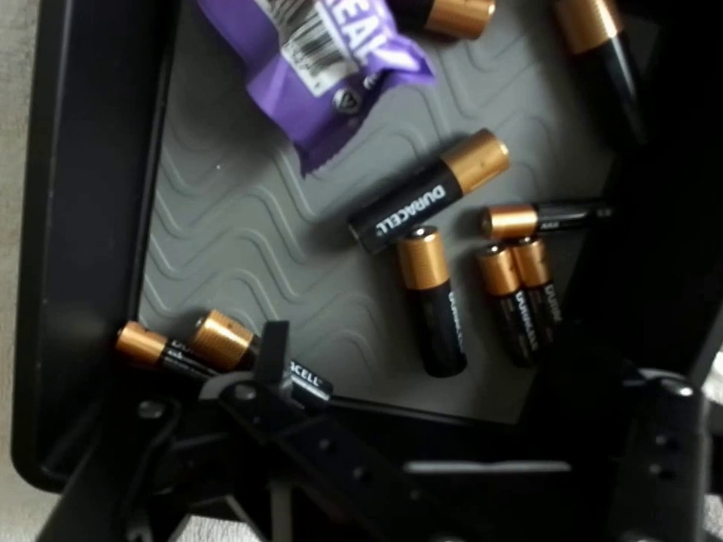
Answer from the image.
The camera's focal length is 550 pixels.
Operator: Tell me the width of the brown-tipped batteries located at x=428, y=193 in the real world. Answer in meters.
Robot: 0.012m or so.
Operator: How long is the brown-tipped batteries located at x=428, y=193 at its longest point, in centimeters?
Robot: Somewhere around 4.9cm.
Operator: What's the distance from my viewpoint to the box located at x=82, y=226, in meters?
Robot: Estimated at 0.136m.
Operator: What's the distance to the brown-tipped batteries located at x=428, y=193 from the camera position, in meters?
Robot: Its depth is about 0.157m.
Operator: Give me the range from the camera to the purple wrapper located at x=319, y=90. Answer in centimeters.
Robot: Roughly 13.6cm from the viewpoint.
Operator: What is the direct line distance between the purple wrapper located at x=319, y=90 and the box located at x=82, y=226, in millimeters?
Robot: That's roughly 67mm.
